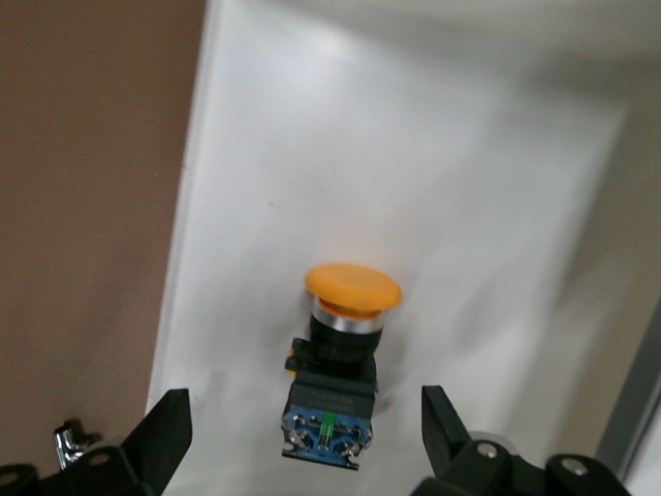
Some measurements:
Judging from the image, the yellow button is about 0.039 metres long.
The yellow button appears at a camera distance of 0.157 metres.
